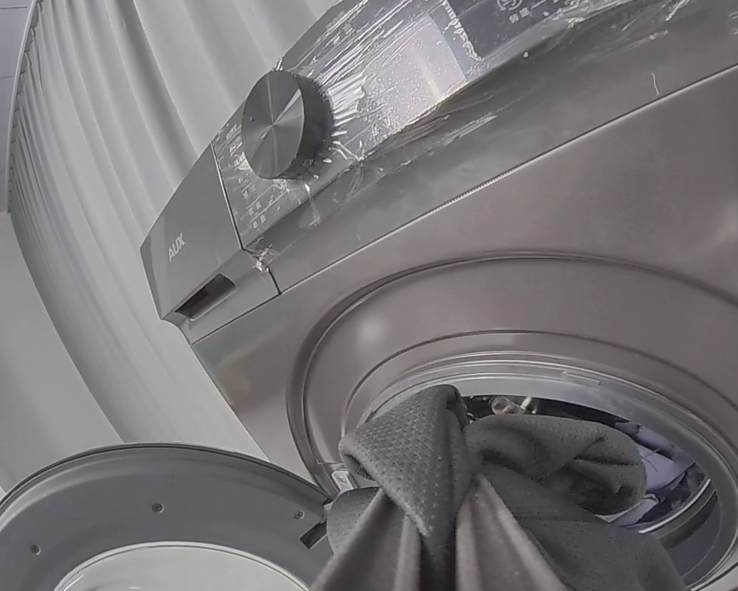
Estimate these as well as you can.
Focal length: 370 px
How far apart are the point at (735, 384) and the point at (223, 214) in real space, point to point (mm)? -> Close to 333 mm.
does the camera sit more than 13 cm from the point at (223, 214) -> Yep
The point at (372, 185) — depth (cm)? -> 18.5 cm, roughly.
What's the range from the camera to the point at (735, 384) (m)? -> Approximately 0.130 m.
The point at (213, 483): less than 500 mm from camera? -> Yep
